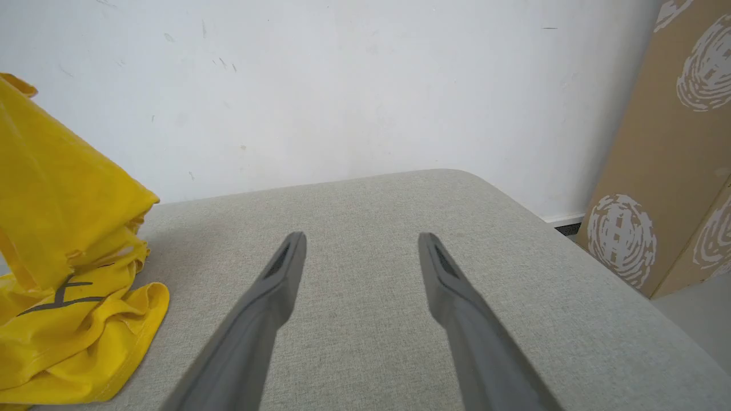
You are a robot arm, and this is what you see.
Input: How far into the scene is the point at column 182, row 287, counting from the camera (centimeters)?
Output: 26.9 centimeters
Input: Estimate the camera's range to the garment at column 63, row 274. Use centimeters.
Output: 20.4 centimeters
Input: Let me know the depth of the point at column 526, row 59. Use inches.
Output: 22.4 inches
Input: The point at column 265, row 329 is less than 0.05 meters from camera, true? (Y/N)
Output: N
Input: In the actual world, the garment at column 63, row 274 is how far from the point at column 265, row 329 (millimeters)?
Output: 242 millimeters
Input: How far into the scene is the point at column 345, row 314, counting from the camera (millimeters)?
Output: 238 millimeters
